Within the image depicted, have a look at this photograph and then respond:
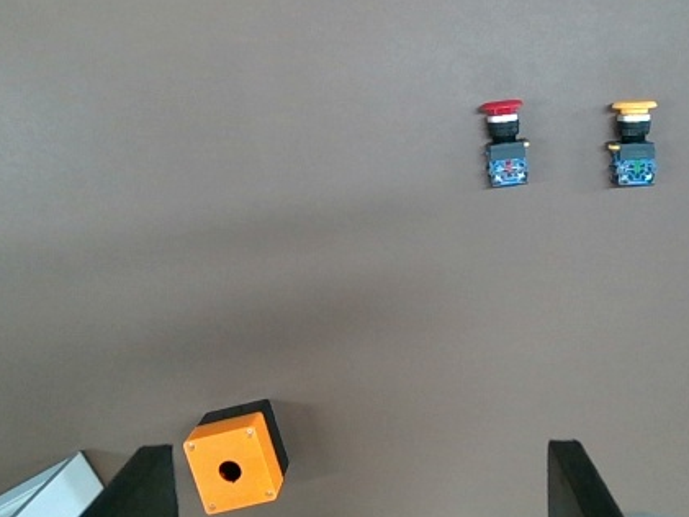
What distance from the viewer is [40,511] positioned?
0.611 m

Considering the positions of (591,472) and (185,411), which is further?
(185,411)

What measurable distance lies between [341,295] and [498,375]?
17.7cm

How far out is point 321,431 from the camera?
668 mm

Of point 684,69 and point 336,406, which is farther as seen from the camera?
point 336,406

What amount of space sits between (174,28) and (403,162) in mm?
249

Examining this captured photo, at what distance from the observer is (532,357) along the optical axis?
24.58 inches

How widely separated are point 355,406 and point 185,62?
0.377 meters

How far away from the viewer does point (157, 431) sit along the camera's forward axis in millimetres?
688

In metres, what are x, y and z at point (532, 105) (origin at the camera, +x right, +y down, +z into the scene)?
(0.176, -0.143, 0.571)

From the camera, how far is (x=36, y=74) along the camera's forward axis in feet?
2.045

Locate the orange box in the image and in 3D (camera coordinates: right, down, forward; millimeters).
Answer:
(234, 458), at (-101, 187, 615)

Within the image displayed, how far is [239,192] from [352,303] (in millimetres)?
155

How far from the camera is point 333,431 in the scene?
66.6cm

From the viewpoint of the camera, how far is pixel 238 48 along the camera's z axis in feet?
1.951

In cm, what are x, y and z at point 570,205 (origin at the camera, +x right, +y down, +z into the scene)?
(21.6, -5.1, 58.7)

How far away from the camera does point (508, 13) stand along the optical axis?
557 millimetres

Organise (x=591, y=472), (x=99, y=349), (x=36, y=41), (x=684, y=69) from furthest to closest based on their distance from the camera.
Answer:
(x=99, y=349), (x=36, y=41), (x=684, y=69), (x=591, y=472)
